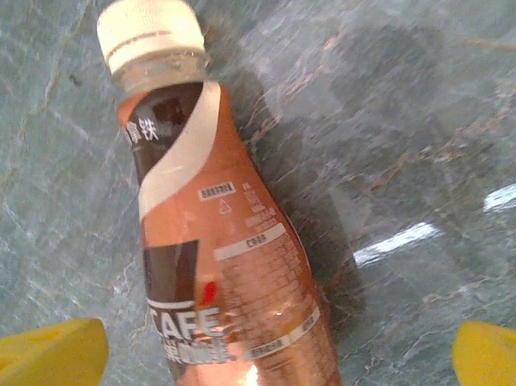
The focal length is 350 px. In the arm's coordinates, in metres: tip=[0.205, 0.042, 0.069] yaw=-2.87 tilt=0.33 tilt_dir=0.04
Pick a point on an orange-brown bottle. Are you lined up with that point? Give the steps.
Orange-brown bottle: at (234, 303)
Spot straight below the gripper: (296, 302)
Error right in the picture ≈ -0.016 m
Error up in the picture ≈ 0.002 m
Picture right, in the arm's axes = (cos(yaw), sin(yaw)) = (cos(-2.87), sin(-2.87)) = (-0.963, -0.268)
Picture up, in the arm's axes = (-sin(yaw), cos(yaw)) = (0.268, -0.963)
Move = error right × picture right + error up × picture up = -0.016 × (-0.963, -0.268) + 0.002 × (0.268, -0.963) = (0.016, 0.002) m
New position = tip + move = (0.205, 0.042) + (0.016, 0.002) = (0.221, 0.044) m
Length of the move = √(0.016² + 0.002²) = 0.016 m
Lined up (within 0.02 m)? 0.016 < 0.02, so yes
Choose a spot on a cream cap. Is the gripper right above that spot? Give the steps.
Cream cap: at (139, 25)
Spot straight below the gripper: (296, 302)
Error right in the picture ≈ -0.054 m
Error up in the picture ≈ 0.079 m
Picture right, in the arm's axes = (cos(yaw), sin(yaw)) = (cos(-2.87), sin(-2.87)) = (-0.963, -0.268)
Picture up, in the arm's axes = (-sin(yaw), cos(yaw)) = (0.268, -0.963)
Move = error right × picture right + error up × picture up = -0.054 × (-0.963, -0.268) + 0.079 × (0.268, -0.963) = (0.073, -0.062) m
New position = tip + move = (0.205, 0.042) + (0.073, -0.062) = (0.278, -0.020) m
Length of the move = √(0.073² + (-0.062)²) = 0.096 m
Lined up (within 0.02 m)? 0.096 ≥ 0.02, so no
